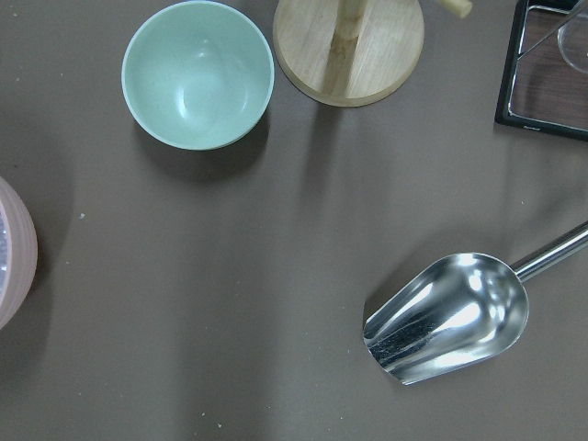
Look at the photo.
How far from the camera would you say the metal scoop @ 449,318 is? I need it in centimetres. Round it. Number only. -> 39
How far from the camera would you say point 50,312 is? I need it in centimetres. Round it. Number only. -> 42
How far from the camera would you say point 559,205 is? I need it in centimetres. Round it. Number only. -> 41
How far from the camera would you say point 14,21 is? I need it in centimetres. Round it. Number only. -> 44
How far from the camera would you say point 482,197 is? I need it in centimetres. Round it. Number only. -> 42
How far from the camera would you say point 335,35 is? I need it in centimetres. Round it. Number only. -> 41
